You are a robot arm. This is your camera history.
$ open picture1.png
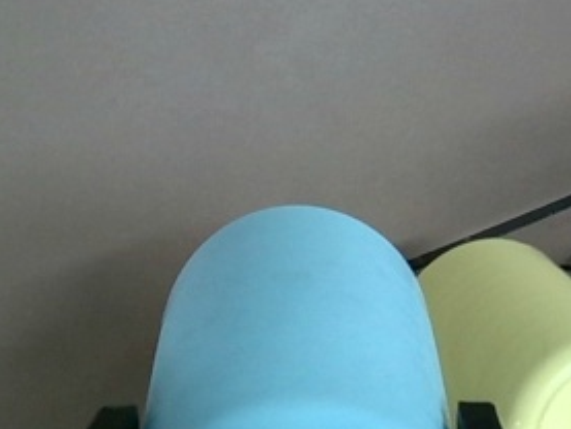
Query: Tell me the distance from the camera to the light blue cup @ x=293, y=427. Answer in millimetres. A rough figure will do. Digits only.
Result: 129
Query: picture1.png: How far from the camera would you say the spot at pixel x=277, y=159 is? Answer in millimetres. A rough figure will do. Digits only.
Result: 369
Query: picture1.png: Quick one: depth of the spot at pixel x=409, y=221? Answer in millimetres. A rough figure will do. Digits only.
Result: 386
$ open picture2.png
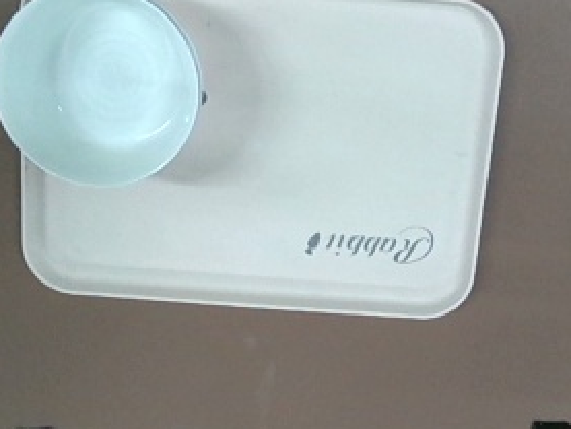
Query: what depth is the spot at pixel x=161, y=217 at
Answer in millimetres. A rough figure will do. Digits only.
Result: 550
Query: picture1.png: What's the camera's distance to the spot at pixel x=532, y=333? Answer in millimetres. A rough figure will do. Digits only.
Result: 249
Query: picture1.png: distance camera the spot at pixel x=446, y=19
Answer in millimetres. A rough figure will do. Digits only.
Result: 374
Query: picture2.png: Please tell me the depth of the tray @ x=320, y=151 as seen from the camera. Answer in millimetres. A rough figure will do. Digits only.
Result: 528
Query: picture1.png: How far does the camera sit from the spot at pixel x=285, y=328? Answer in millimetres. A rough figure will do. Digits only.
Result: 153
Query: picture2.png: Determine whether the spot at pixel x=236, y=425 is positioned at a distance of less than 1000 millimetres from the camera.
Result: Yes
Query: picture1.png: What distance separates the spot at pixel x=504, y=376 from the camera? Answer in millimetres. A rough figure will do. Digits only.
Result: 246
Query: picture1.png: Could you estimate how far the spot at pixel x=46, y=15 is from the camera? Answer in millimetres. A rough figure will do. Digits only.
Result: 341
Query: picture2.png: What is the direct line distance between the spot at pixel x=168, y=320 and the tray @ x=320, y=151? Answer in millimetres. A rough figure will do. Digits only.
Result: 163
